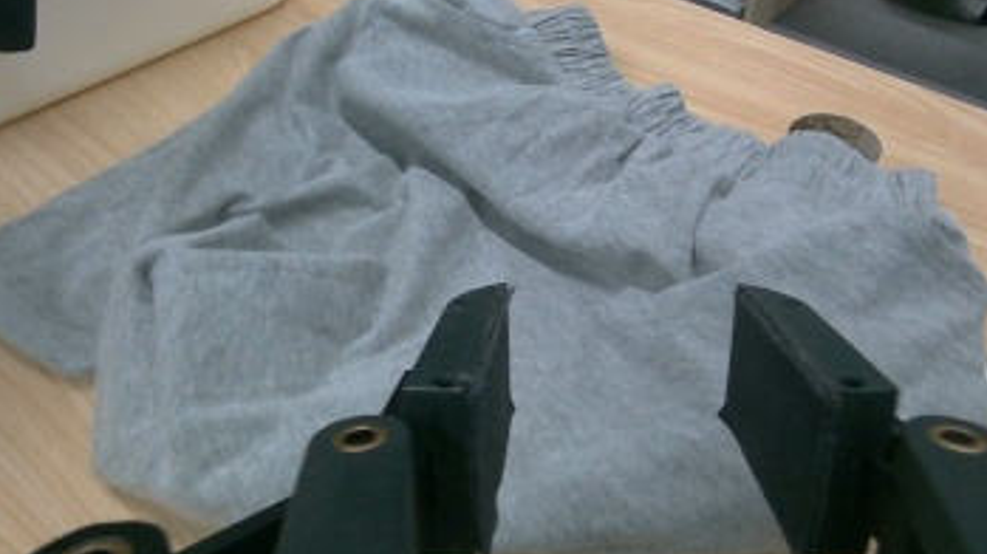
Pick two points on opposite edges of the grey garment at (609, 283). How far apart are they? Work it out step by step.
Physical size: about 38.5 cm
Edge pixels: (24, 220), (983, 324)
Apparent size = sqrt((983 - 24)^2 + (324 - 220)^2) = 965 px
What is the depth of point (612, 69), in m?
0.35
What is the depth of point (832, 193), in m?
0.27
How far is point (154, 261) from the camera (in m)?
0.21
